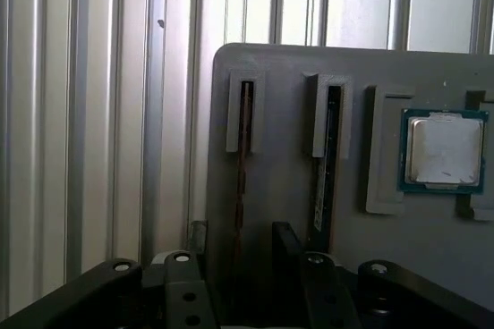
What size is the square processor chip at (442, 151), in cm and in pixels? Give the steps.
True span ≈ 3.6 cm
Endpoints: (442, 192), (444, 110)
Apparent span = sqrt((444 - 442)^2 + (192 - 110)^2) = 82 px
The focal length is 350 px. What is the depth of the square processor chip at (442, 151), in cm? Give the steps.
Distance = focal length * true span / apparent span = 350 * 3.6 / 82 = 15.4 cm
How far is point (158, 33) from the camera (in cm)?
17.6
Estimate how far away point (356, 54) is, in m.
0.17
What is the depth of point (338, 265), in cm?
11.4
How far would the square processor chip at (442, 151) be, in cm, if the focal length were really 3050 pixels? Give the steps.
Distance = focal length * true span / apparent span = 3050 * 3.6 / 82 = 133.9 cm
